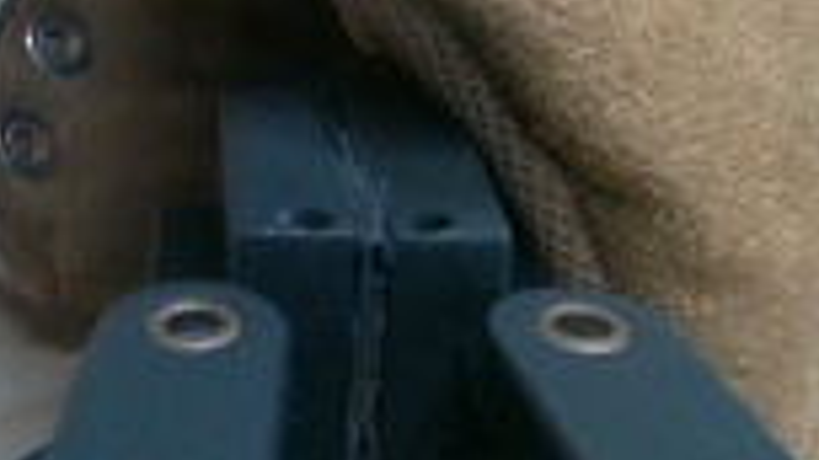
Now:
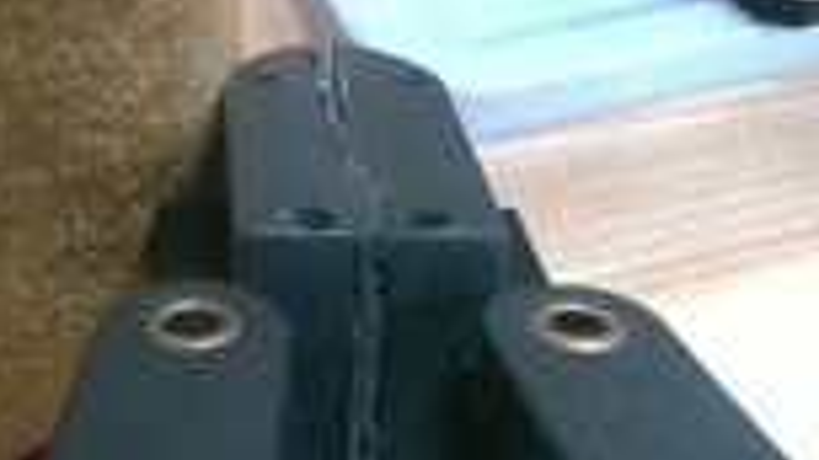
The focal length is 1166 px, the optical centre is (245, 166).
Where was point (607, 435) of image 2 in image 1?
on the gripper
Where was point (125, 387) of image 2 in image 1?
on the gripper
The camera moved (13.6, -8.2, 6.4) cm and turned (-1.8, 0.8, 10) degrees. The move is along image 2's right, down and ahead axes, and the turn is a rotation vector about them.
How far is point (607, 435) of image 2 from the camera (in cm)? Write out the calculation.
In image 1: it moves with the camera, so can't triangulate
Estimated depth ≈ 6.6 cm
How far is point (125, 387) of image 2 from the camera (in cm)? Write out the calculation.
In image 1: it moves with the camera, so can't triangulate
Estimated depth ≈ 7.1 cm
